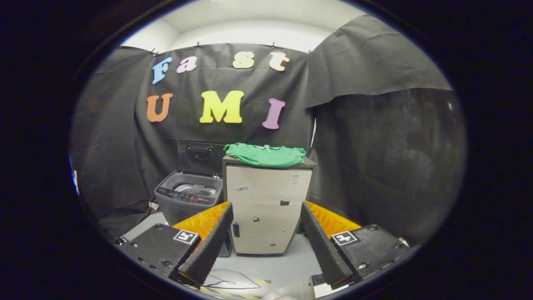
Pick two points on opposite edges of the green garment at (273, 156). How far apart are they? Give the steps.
Actual span: about 32.4 cm
Edge pixels: (225, 152), (304, 159)
Apparent span = sqrt((304 - 225)^2 + (159 - 152)^2) = 79 px
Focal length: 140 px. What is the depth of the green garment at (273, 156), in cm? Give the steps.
Distance from the camera = focal length * actual span / apparent span = 140 * 32.4 / 79 = 57.4 cm
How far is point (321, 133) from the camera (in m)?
1.003
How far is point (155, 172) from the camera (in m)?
1.025
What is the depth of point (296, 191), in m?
0.547
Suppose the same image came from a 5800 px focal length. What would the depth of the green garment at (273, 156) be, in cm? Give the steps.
Distance from the camera = focal length * actual span / apparent span = 5800 * 32.4 / 79 = 2378.7 cm
